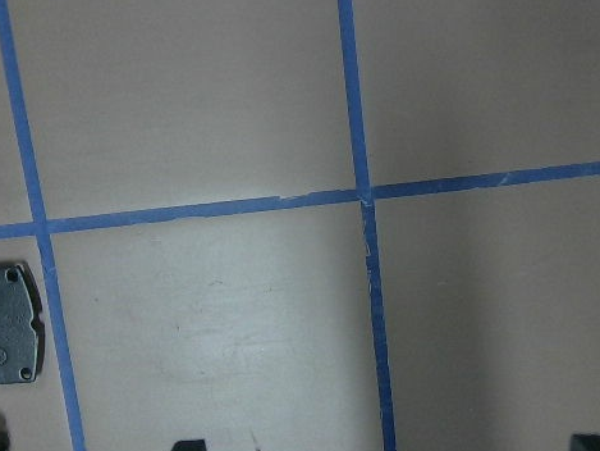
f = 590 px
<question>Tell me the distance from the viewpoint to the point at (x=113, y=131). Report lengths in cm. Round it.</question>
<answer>Roughly 44cm.</answer>
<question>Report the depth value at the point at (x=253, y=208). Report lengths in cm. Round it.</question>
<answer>I'd say 44cm.</answer>
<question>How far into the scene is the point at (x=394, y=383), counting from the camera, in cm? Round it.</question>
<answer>Looks like 46cm.</answer>
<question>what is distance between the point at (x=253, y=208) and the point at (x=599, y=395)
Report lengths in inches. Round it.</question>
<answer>About 12in apart.</answer>
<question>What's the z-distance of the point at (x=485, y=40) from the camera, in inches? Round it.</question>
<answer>Roughly 17in from the viewpoint.</answer>
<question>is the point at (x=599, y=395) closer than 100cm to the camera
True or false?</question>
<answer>true</answer>
